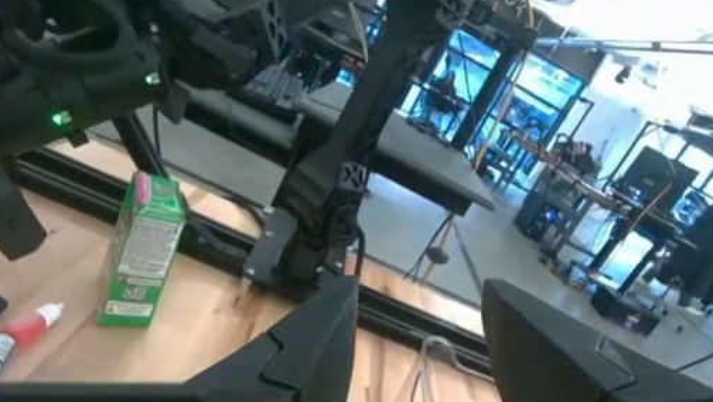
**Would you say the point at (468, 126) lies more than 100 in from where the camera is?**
No.

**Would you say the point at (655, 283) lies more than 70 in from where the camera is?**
Yes.

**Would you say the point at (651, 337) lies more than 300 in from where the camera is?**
No.

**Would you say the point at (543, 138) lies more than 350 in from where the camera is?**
No.

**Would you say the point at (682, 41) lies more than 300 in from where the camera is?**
No.

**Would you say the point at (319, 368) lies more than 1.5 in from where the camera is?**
Yes.

